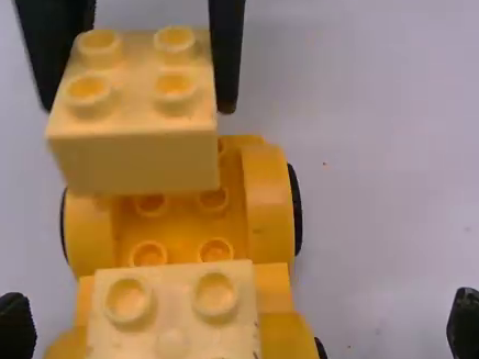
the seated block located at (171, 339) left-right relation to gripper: Left.
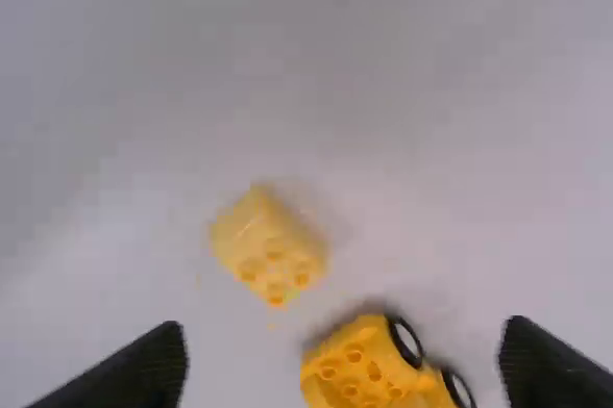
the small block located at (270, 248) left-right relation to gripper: Left.
